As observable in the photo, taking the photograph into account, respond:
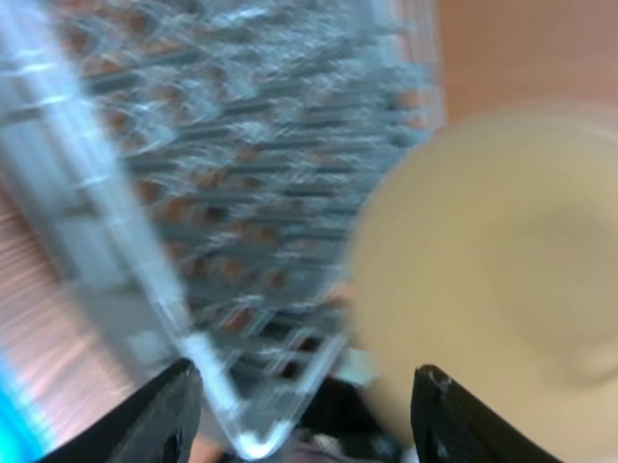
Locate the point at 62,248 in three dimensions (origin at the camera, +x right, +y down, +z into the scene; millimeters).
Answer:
(-146, 10, 245)

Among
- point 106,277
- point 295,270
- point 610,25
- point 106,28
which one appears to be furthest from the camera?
point 610,25

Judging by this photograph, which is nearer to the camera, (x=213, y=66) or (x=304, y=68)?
(x=213, y=66)

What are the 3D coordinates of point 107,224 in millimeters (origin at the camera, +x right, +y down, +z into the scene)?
(-101, -3, 209)

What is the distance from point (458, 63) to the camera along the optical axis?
68.9 centimetres

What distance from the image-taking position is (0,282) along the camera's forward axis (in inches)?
9.59

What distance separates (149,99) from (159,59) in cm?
3.2

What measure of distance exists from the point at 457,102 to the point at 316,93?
0.358 metres

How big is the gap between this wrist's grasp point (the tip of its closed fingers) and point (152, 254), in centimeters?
14.3

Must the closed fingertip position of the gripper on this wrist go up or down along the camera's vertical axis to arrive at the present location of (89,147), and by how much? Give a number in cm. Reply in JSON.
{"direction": "up", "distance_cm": 7.1}

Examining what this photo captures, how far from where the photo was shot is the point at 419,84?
572 millimetres

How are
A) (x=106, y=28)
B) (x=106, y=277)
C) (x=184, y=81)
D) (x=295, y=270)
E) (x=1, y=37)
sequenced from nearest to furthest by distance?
1. (x=1, y=37)
2. (x=106, y=277)
3. (x=106, y=28)
4. (x=184, y=81)
5. (x=295, y=270)

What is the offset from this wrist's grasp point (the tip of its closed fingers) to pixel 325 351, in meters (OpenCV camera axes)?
(0.016, 0.080, 0.302)

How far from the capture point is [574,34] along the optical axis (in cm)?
59.1

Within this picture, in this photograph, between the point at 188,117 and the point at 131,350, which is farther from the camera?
the point at 188,117

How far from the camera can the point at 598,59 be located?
596 millimetres

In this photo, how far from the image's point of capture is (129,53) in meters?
0.292

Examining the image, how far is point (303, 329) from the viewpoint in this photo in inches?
16.71

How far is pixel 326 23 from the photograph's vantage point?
0.486 meters

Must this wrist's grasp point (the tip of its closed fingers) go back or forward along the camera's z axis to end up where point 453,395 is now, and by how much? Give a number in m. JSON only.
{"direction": "back", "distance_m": 0.020}

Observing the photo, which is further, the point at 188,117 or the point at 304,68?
the point at 304,68

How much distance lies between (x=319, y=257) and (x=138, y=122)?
0.814ft

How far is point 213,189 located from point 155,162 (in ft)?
0.211

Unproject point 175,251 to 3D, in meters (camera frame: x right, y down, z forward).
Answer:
(-0.109, 0.016, 0.342)

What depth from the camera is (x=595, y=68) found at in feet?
1.979

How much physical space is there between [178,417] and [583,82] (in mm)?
740

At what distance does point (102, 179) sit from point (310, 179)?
1.013ft
